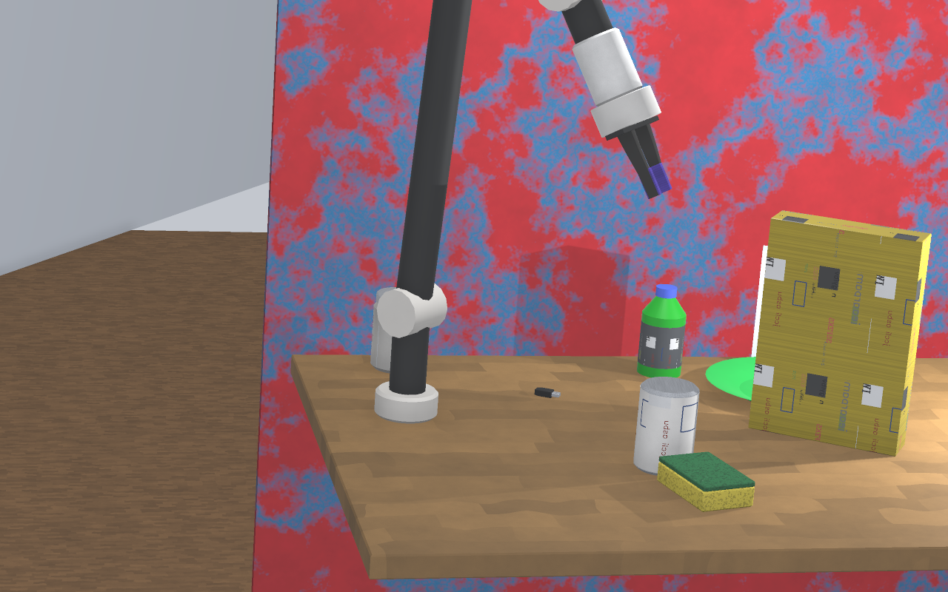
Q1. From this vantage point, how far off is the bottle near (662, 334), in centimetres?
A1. I'd estimate 310cm.

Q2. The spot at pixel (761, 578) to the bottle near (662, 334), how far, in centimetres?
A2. Around 72cm.

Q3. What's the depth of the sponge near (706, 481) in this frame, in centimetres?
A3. Approximately 263cm.

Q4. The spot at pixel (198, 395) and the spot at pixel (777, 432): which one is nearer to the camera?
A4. The closer one is the spot at pixel (777, 432).

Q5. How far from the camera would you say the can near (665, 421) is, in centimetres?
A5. 270cm.

